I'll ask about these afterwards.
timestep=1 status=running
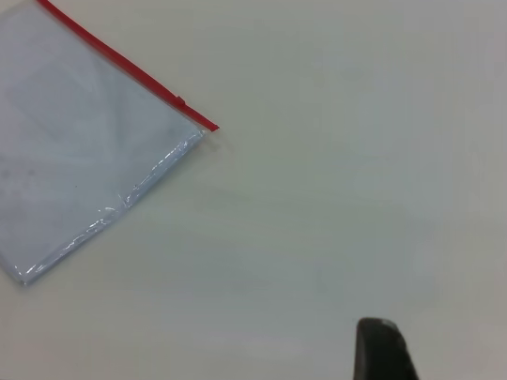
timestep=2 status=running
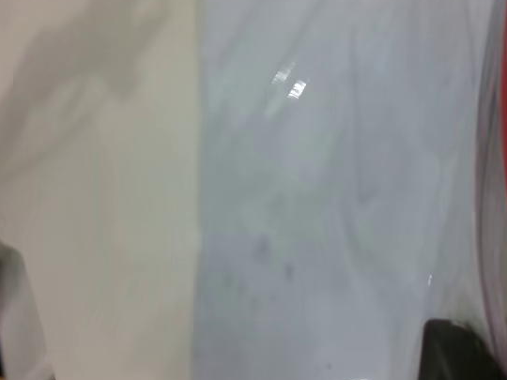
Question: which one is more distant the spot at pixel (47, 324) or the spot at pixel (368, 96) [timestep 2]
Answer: the spot at pixel (47, 324)

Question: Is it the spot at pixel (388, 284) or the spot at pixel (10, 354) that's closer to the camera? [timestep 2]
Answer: the spot at pixel (388, 284)

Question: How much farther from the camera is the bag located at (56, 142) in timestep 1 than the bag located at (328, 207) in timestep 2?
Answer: 0.320 m

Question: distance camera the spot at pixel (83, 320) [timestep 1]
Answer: approximately 0.480 m

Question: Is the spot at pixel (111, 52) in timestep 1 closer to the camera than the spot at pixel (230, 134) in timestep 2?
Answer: no

